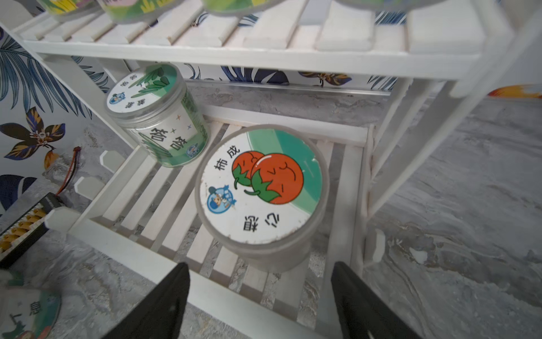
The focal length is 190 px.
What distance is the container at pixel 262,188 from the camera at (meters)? 0.116 meters
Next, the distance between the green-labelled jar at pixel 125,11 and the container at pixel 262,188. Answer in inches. 5.0 inches
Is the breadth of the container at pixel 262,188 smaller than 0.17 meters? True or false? true
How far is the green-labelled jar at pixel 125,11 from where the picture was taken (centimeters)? 11.2 centimeters
